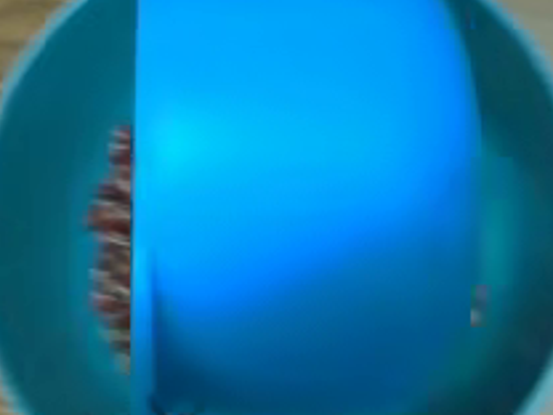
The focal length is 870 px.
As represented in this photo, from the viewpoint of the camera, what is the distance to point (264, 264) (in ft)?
0.319

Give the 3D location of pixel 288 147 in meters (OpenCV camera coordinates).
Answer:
(0.001, -0.007, 0.097)

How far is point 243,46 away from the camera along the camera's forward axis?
3.91 inches

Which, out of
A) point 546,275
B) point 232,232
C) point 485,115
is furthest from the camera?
point 485,115

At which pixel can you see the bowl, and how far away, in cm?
(19, 195), 26.8 cm

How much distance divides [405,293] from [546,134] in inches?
5.80

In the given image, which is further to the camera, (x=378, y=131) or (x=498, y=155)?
(x=498, y=155)

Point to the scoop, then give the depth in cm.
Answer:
(307,168), 9.8 cm

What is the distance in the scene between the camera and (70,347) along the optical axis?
273 millimetres

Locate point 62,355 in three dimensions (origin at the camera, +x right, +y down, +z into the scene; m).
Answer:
(-0.067, 0.046, 0.266)

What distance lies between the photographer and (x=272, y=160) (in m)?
0.097

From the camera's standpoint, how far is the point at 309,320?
0.330ft

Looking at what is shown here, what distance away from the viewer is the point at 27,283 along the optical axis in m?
0.266

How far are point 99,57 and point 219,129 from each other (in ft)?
0.619

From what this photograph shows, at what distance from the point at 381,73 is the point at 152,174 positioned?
3.1cm

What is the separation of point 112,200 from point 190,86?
20.4 centimetres

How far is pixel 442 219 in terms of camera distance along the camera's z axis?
10.5cm

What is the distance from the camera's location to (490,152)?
27.2cm

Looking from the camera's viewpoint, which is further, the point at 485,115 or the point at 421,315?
the point at 485,115
